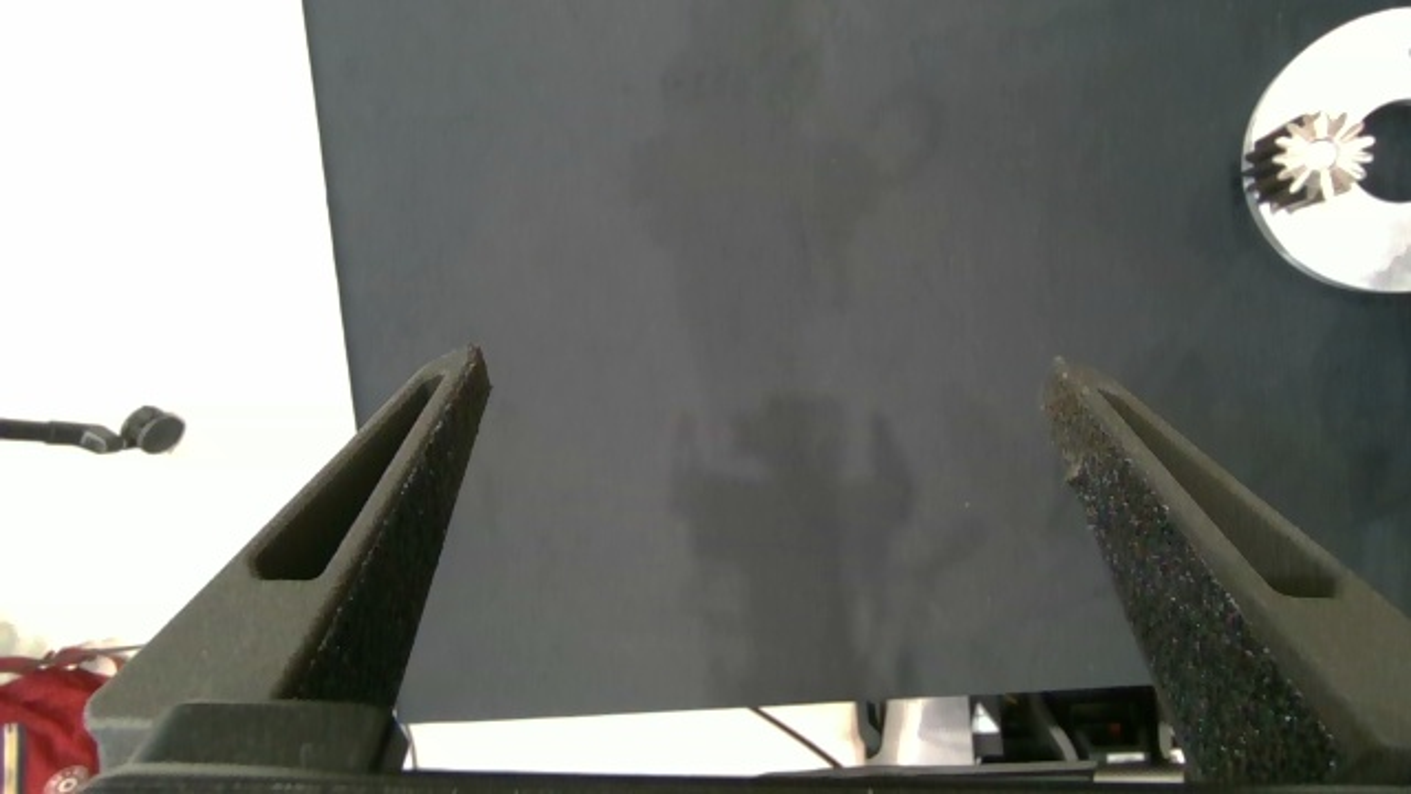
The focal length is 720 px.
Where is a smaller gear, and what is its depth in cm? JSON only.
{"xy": [1310, 155], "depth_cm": 35.2}
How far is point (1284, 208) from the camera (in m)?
0.370
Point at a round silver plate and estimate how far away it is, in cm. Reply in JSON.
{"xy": [1345, 239], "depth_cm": 36.8}
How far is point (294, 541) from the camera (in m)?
0.081
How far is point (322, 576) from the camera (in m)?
0.076
